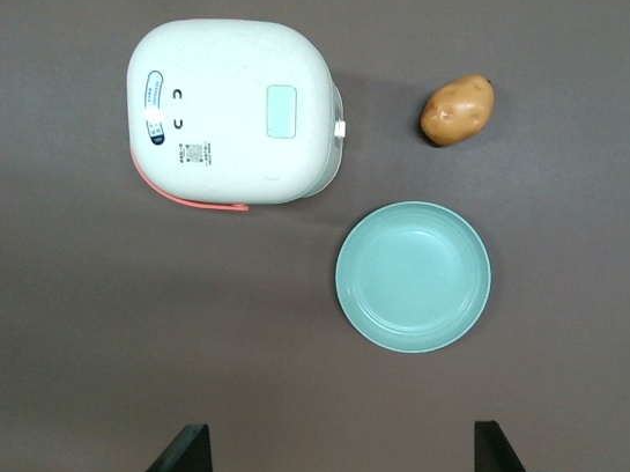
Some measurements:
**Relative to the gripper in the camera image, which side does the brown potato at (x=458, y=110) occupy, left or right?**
Right.

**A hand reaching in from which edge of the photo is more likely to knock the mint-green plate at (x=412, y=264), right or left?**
Right.

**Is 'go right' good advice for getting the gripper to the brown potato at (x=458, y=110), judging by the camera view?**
Yes.

